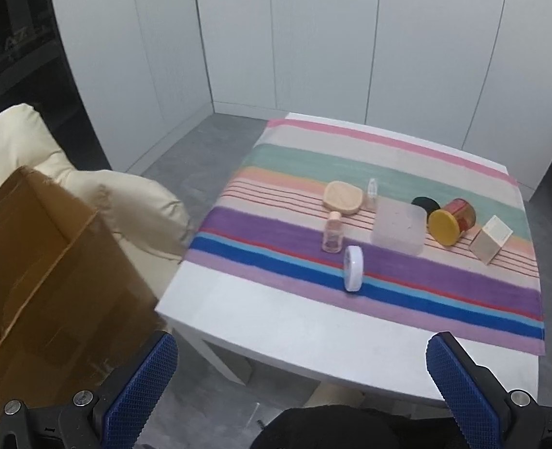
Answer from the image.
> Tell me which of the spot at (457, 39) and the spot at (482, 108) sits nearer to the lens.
The spot at (457, 39)
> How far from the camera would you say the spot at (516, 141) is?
0.931 m
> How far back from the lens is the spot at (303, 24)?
1.078 m
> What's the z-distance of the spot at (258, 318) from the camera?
0.357 m
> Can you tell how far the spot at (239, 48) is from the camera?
1.301 m
